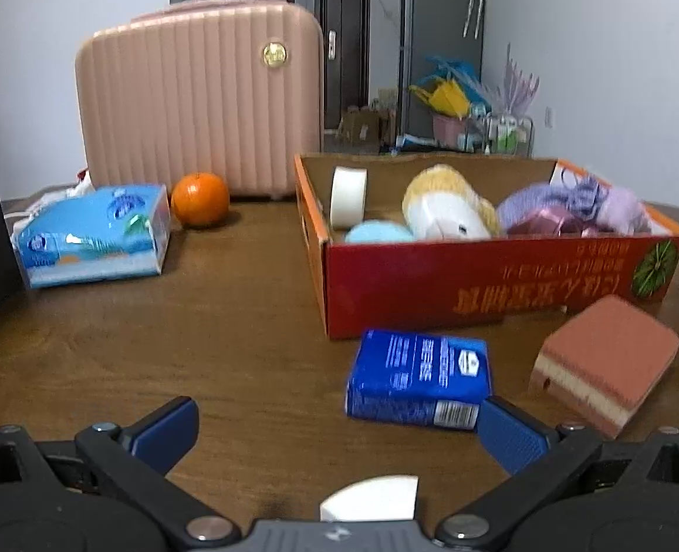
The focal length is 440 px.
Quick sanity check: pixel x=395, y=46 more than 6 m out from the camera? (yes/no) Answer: No
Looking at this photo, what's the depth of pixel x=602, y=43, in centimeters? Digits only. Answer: 119.0
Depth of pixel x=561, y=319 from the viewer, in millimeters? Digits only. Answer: 311
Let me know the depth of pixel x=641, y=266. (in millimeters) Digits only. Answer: 304
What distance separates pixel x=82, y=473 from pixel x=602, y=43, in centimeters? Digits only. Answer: 172.4
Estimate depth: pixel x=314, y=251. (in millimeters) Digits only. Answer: 303
